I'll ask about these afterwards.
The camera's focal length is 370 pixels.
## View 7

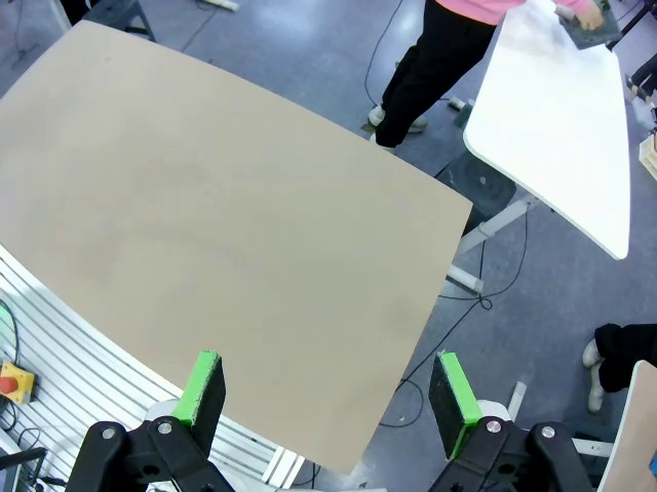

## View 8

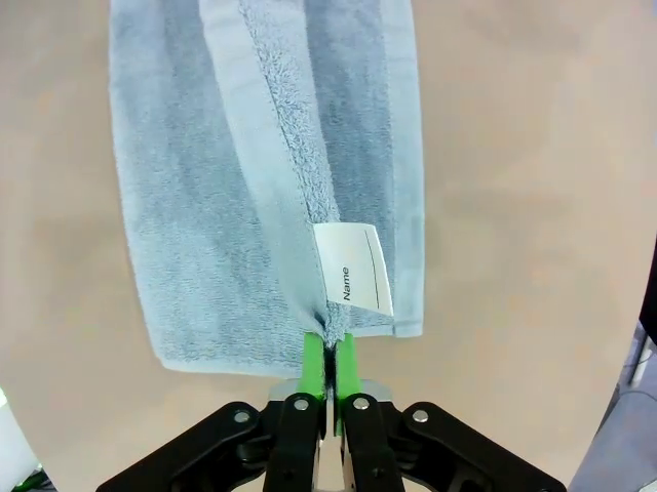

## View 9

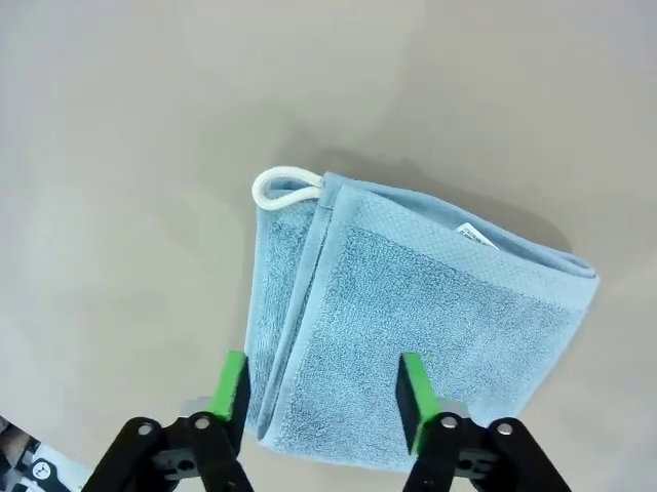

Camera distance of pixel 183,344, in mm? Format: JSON {"estimate_mm": 230}
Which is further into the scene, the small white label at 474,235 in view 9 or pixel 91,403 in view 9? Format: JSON {"estimate": "pixel 91,403 in view 9"}
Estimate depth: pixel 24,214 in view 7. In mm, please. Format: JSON {"estimate_mm": 587}
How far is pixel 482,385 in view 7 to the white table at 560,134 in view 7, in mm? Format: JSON {"estimate_mm": 1146}
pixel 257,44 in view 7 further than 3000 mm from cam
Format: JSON {"estimate": false}
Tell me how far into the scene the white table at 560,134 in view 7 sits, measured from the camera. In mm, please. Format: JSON {"estimate_mm": 899}
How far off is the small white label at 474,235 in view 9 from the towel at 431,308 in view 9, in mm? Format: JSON {"estimate_mm": 41}
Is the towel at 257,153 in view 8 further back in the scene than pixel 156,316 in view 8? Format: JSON {"estimate": false}
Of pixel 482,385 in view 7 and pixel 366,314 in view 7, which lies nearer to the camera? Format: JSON {"estimate": "pixel 366,314 in view 7"}
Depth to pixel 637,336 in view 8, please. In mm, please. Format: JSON {"estimate_mm": 1249}
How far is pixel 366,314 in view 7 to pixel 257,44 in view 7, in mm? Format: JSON {"estimate_mm": 1904}
